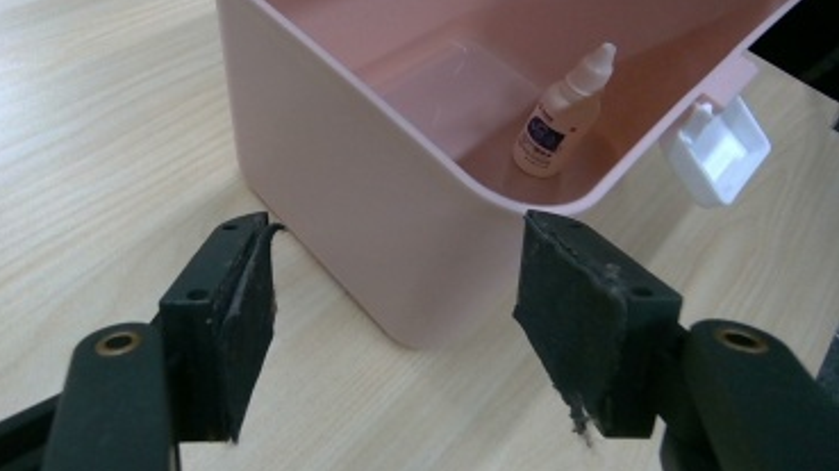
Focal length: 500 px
**Can I get the width of the small white dropper bottle at x=562, y=112?
(A) 2.8 cm
(B) 1.8 cm**
A

**Looking at this photo, what's the depth of the small white dropper bottle at x=562, y=112?
(A) 25.5 cm
(B) 11.9 cm**
A

**Roughly how long would you say the small white dropper bottle at x=562, y=112 is?
(A) 8.1 cm
(B) 15.5 cm
(C) 29.6 cm**
A

**Give the depth of the latch at x=721, y=144 relative to the camera.
(A) 17.0 cm
(B) 10.3 cm**
A

